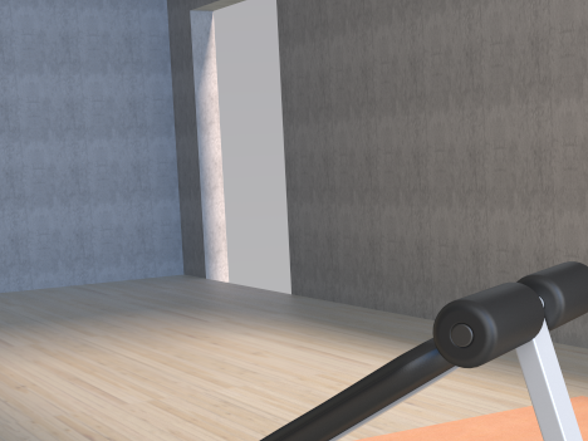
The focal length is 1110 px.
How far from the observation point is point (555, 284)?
149 centimetres

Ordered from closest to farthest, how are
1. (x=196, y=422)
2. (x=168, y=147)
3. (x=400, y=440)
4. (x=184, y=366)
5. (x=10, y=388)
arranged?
1. (x=400, y=440)
2. (x=196, y=422)
3. (x=10, y=388)
4. (x=184, y=366)
5. (x=168, y=147)

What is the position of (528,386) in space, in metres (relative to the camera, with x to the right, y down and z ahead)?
(0.31, 0.22, 1.44)

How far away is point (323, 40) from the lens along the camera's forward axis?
22.5 feet

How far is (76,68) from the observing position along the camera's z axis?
868cm

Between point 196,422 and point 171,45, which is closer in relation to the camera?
point 196,422

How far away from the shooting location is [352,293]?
675cm

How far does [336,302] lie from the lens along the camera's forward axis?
6.94m

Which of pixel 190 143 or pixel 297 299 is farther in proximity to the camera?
pixel 190 143

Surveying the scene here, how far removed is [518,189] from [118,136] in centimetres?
434

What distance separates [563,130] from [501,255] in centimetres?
76

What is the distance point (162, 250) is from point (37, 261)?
1017 millimetres

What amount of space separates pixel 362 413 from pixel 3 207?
7.38 m

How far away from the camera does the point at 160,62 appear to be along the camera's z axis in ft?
29.5

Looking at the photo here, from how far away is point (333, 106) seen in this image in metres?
6.80

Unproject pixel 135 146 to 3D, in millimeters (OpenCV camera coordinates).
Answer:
(-1254, -582, 8916)

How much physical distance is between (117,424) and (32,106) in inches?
197

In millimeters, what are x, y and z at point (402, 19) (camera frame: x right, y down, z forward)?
(590, -1085, 6075)

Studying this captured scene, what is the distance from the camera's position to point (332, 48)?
22.2 feet

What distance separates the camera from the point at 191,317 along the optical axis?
661cm

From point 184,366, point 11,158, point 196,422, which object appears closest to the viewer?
point 196,422

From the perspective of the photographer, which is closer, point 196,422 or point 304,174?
point 196,422

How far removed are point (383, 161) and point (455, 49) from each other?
91cm
